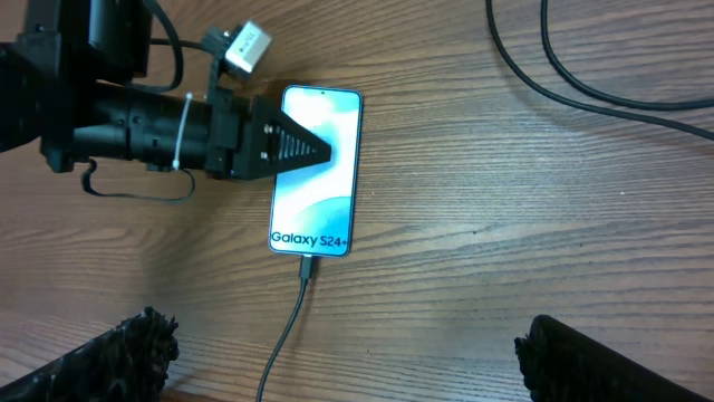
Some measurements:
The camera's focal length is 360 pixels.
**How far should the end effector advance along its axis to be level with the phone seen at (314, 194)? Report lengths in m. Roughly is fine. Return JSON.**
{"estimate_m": 0.24}

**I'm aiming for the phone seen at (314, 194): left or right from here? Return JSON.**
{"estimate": "left"}

